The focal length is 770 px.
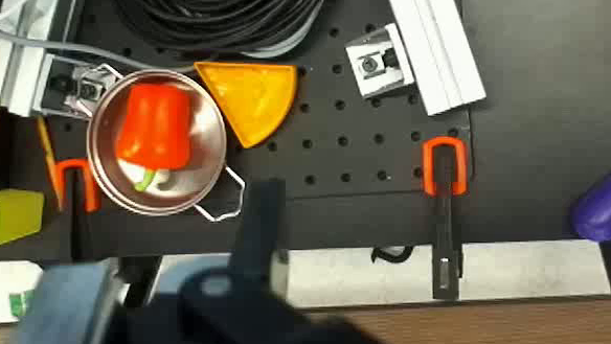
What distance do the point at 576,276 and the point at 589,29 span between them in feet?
2.566

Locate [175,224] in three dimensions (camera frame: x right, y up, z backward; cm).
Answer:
(-9.3, -3.7, -56.6)

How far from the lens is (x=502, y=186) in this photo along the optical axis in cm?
51.6

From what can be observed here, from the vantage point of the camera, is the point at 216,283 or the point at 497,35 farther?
the point at 497,35

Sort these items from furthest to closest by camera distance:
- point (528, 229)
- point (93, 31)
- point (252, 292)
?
1. point (93, 31)
2. point (528, 229)
3. point (252, 292)

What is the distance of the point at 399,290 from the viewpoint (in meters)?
1.200

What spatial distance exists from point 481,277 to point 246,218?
3.740ft

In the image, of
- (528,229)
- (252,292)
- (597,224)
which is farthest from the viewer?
(528,229)

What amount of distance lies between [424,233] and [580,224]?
0.104 meters

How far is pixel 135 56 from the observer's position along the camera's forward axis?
548 millimetres

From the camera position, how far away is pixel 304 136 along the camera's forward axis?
533 millimetres

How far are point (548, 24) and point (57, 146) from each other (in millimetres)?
361

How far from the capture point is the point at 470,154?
1.688ft

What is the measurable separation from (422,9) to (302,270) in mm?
813

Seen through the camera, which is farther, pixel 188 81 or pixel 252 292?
pixel 188 81

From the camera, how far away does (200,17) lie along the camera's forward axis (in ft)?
1.662

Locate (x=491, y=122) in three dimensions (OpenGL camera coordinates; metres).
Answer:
(0.127, 0.034, -0.514)

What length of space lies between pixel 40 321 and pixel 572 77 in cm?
45.4

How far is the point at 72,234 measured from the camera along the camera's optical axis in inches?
22.24

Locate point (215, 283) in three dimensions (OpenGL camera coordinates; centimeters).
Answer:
(-1.3, -1.7, -11.7)

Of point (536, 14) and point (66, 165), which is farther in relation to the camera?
point (66, 165)

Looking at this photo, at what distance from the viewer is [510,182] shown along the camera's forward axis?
51.5 centimetres

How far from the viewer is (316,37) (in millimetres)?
523
